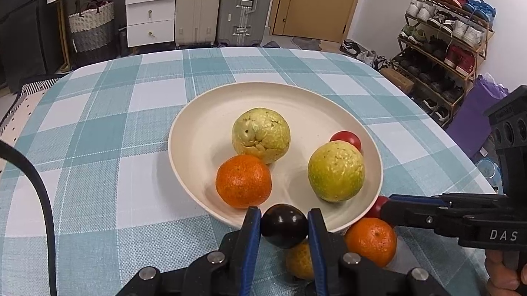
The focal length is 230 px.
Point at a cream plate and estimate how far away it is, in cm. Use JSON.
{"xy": [201, 131], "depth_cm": 21.5}
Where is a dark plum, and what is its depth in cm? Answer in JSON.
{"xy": [284, 225], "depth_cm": 11.3}
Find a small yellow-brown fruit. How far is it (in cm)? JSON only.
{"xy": [300, 261], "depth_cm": 13.0}
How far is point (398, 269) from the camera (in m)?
0.157
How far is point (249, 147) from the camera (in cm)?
17.3
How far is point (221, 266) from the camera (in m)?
0.076
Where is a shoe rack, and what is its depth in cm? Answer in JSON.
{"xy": [442, 46], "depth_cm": 120.9}
